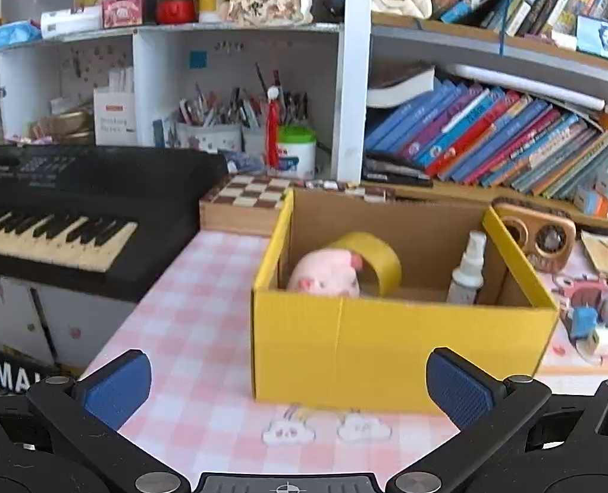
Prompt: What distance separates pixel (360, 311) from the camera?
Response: About 31.4 centimetres

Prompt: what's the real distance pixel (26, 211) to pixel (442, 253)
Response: About 65.5 centimetres

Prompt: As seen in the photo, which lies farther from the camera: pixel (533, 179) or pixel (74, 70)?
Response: Pixel (74, 70)

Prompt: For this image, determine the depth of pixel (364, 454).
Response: About 32.4 centimetres

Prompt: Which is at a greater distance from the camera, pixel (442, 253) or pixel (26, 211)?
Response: Pixel (26, 211)

